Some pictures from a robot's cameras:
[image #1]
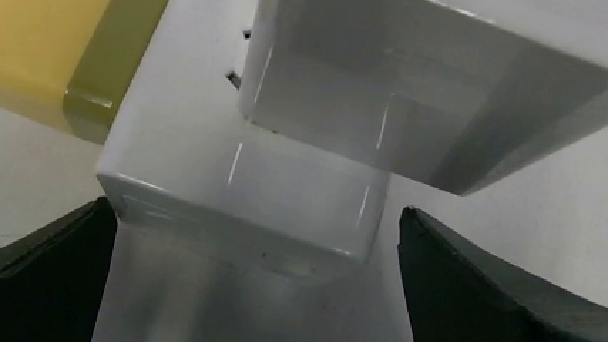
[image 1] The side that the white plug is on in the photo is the right.
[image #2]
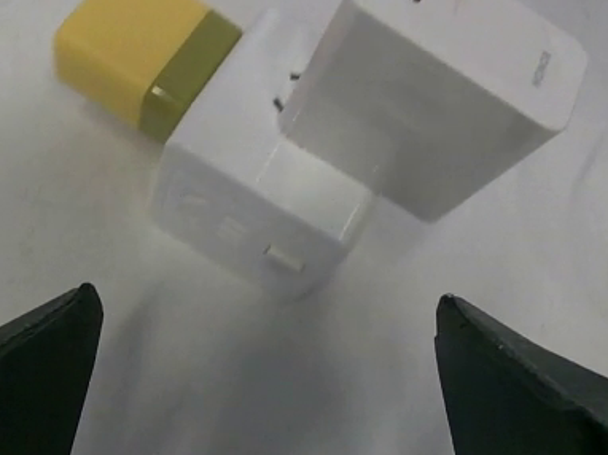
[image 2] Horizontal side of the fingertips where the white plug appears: right
